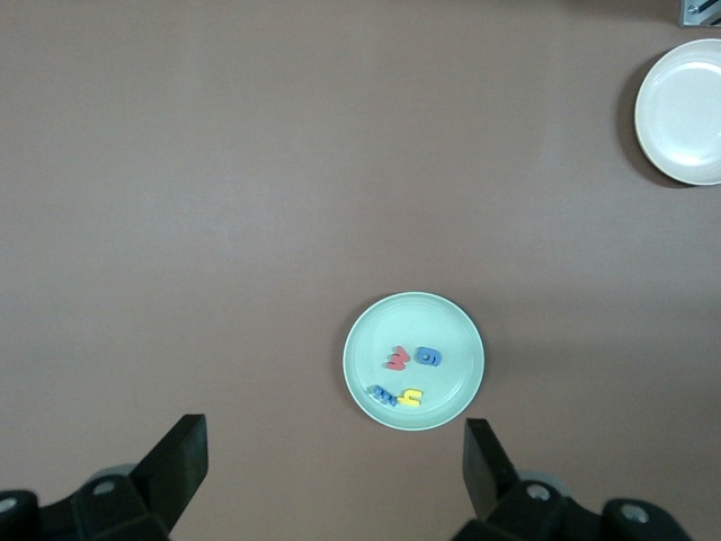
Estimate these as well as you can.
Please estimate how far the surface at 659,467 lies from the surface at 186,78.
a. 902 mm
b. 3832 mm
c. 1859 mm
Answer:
a.
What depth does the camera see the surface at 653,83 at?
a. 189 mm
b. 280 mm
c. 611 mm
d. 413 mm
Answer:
c.
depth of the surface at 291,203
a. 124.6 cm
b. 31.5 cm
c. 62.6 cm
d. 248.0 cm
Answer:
c.
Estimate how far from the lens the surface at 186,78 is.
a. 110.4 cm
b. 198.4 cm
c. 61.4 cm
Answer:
c.
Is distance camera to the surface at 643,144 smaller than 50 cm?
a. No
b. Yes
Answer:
a.
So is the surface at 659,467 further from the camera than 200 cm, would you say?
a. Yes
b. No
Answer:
b.
